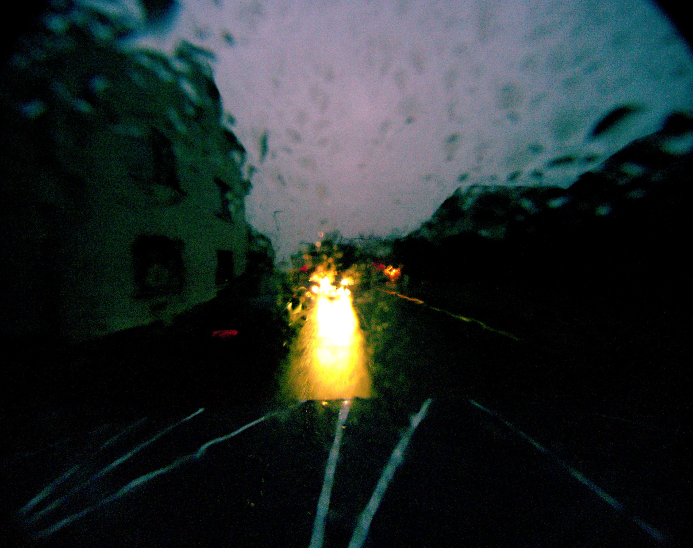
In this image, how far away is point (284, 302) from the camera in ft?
19.1

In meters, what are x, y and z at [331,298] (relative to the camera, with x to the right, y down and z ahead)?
(-1.22, 1.55, 17.59)

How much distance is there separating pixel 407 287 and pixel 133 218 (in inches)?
689

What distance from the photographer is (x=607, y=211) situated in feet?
16.9

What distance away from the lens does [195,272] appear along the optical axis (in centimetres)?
785

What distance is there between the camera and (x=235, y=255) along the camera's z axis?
11.0 m

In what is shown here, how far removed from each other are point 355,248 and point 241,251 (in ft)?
91.3

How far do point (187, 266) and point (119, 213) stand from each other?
253 centimetres

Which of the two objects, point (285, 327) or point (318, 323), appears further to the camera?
point (318, 323)

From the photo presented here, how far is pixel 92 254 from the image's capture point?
4592 mm

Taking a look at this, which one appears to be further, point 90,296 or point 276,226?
point 276,226

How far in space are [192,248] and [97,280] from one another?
125 inches

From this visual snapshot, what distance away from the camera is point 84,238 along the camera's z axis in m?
4.44

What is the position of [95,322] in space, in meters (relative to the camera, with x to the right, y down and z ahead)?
(-4.80, 0.87, 4.62)

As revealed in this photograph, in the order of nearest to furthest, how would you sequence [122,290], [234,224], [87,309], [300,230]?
[87,309], [122,290], [234,224], [300,230]

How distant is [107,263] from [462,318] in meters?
9.65

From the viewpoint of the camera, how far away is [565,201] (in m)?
15.5

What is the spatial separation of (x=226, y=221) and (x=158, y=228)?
12.5 feet

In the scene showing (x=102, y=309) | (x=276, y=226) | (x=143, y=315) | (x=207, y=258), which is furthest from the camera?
(x=276, y=226)

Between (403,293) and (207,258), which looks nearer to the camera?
(207,258)

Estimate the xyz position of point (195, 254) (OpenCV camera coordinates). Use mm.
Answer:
(-4908, -704, 7812)

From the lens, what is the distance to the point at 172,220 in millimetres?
6804

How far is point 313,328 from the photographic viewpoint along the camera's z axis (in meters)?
7.75
